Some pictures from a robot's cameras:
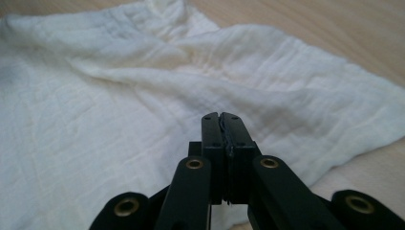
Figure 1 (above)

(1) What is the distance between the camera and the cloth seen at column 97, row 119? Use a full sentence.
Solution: From where the picture was taken, the cloth seen at column 97, row 119 is about 0.159 metres away.
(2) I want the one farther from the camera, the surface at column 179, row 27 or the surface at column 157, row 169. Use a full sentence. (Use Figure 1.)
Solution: Comparing how far the surface at column 179, row 27 and the surface at column 157, row 169 are from the camera, the farther is the surface at column 179, row 27.
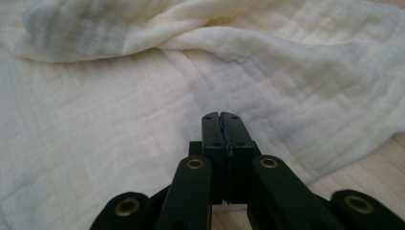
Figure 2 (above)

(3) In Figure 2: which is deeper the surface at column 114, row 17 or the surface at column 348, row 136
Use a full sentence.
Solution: Given the surface at column 114, row 17 and the surface at column 348, row 136, the farther one from the lens is the surface at column 114, row 17.
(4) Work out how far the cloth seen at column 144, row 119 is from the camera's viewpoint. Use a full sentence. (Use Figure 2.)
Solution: The camera is separated from the cloth seen at column 144, row 119 by 0.123 metres.
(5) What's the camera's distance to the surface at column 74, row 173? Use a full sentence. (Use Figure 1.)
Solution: Seen from the camera, the surface at column 74, row 173 lies at a depth of 0.142 metres.
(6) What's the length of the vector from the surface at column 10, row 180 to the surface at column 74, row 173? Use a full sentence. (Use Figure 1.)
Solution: The direct distance between the surface at column 10, row 180 and the surface at column 74, row 173 works out to 0.046 metres.
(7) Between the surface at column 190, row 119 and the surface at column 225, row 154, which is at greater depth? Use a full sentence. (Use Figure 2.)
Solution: Ranking the surface at column 190, row 119 and the surface at column 225, row 154 by depth, the farther comes out as the surface at column 190, row 119.
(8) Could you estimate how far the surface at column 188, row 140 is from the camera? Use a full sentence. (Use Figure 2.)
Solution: The distance between the lens and the surface at column 188, row 140 is 0.116 metres.
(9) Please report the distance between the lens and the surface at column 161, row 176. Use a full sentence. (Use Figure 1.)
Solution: The camera is separated from the surface at column 161, row 176 by 0.135 metres.
